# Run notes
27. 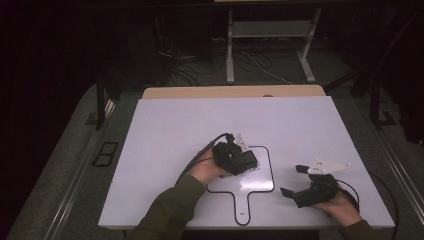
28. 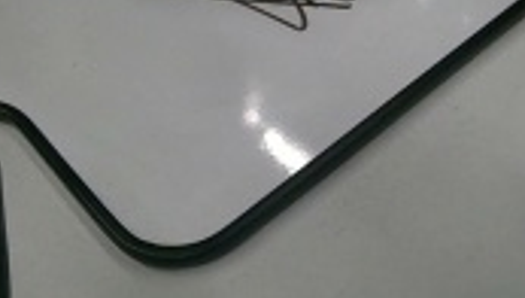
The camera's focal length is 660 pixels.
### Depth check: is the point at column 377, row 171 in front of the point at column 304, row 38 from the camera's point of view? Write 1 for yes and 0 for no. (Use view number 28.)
1

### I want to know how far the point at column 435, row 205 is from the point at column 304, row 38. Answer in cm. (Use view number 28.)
6.0 centimeters.

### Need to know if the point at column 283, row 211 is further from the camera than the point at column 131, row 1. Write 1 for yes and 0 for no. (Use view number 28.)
0

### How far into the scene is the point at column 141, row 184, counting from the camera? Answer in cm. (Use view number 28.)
15.9 centimeters.

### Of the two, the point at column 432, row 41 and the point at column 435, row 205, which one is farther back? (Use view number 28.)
The point at column 432, row 41.

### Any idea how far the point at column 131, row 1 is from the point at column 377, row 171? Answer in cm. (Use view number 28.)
9.2 centimeters.

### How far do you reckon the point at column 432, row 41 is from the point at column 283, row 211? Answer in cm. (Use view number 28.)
6.4 centimeters.

